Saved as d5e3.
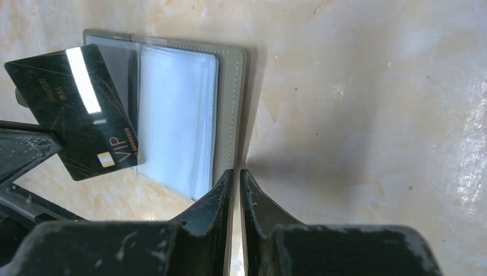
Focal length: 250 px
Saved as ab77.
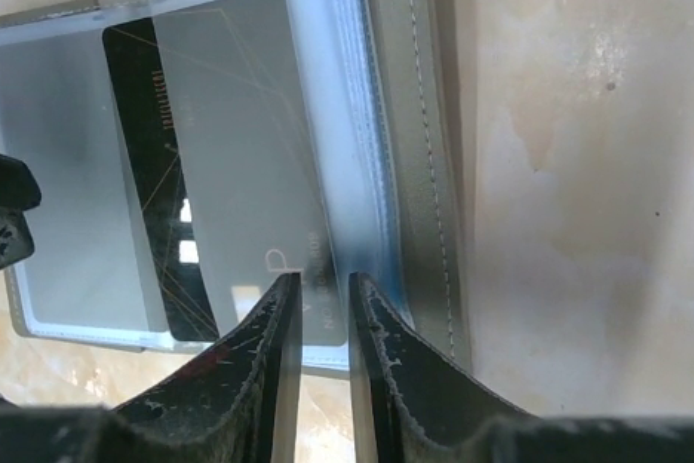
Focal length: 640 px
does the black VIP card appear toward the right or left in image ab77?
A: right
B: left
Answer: B
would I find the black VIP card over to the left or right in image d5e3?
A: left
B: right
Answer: A
